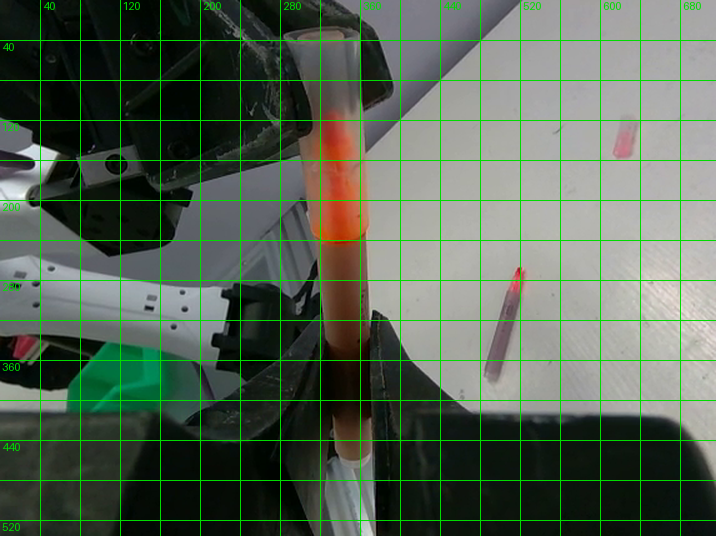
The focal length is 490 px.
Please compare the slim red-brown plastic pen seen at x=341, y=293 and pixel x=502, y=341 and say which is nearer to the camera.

slim red-brown plastic pen seen at x=341, y=293

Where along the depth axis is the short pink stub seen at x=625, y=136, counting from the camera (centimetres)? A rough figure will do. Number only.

44

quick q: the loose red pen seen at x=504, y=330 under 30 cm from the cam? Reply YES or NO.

NO

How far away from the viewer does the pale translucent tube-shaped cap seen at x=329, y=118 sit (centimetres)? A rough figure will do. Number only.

9

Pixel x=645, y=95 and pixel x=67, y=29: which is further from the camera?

pixel x=645, y=95

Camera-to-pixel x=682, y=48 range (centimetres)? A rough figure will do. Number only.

44

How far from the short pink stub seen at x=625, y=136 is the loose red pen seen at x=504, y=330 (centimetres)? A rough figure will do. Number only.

21

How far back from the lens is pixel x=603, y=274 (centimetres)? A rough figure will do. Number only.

40

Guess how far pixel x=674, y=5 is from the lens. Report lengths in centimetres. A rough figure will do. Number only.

46

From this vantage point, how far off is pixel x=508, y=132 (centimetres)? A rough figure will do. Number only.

54

